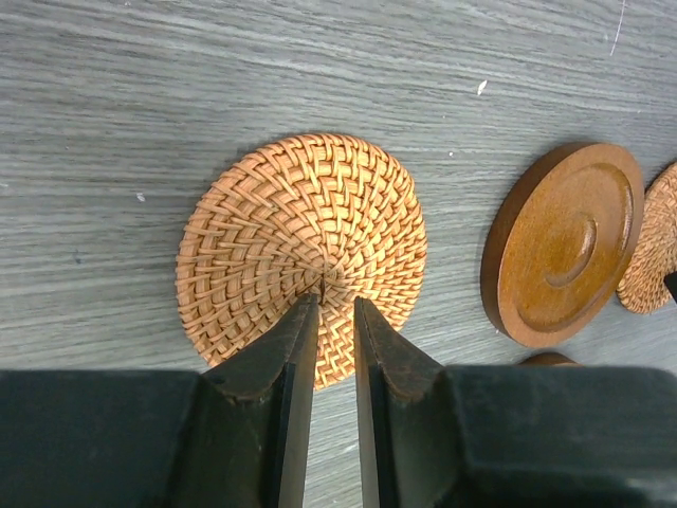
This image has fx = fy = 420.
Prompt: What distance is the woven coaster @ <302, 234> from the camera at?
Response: Depth: 13.8 cm.

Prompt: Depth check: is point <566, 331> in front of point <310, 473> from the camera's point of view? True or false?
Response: False

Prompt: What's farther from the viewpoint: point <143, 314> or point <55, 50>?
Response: Point <143, 314> is the more distant one.

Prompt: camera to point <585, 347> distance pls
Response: Somewhere near 27.0 cm.

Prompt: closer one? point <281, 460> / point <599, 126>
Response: That's point <281, 460>.

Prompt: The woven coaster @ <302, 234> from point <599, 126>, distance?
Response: The distance is about 16.4 cm.

